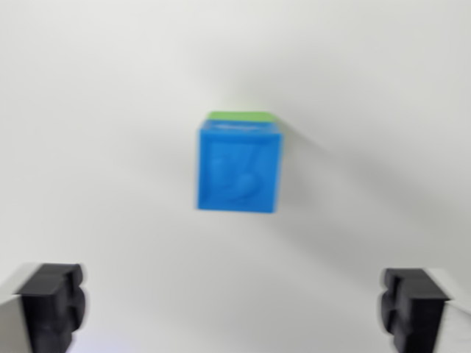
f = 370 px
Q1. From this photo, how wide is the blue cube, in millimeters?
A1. 52 millimetres

